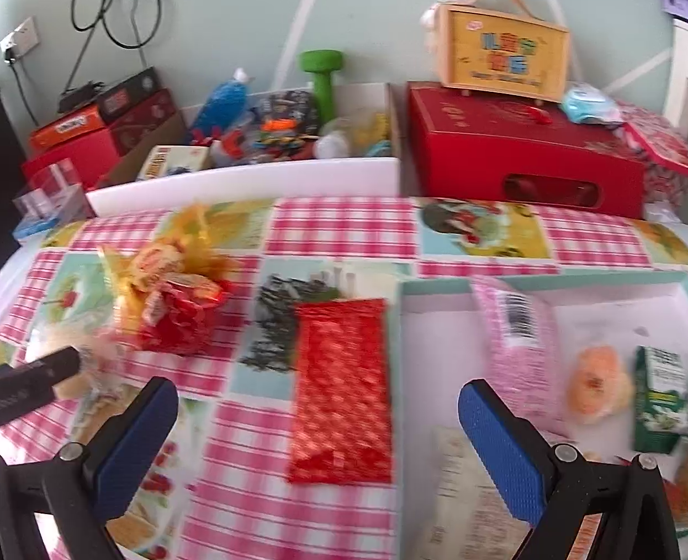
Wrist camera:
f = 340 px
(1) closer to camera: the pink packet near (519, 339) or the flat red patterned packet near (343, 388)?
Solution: The pink packet.
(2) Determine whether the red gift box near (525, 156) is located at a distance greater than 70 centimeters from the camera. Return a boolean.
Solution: False
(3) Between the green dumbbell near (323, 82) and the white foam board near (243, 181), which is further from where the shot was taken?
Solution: The green dumbbell.
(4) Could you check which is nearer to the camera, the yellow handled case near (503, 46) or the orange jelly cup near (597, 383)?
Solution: The orange jelly cup.
